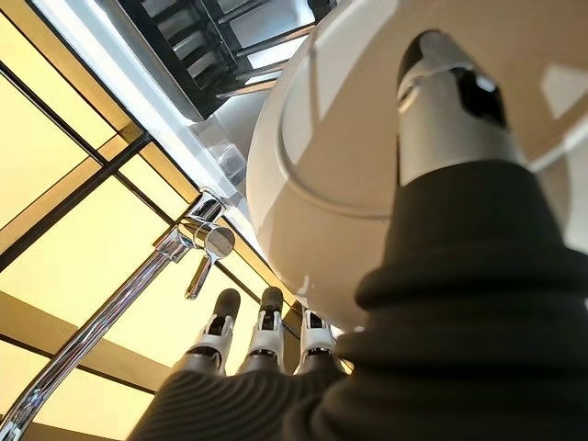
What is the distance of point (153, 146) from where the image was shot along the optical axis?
0.38 m

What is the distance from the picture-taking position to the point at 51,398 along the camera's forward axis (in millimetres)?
394

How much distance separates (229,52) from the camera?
283 millimetres

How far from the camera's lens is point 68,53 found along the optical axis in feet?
1.03

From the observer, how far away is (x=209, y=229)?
381 mm

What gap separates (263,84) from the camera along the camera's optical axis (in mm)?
297

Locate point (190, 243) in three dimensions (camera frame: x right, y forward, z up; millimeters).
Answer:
(-144, 399, -25)

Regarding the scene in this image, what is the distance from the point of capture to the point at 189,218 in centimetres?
42.3

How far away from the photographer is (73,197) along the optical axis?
1.141ft

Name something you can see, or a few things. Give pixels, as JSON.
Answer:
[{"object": "plate", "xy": [358, 138]}]
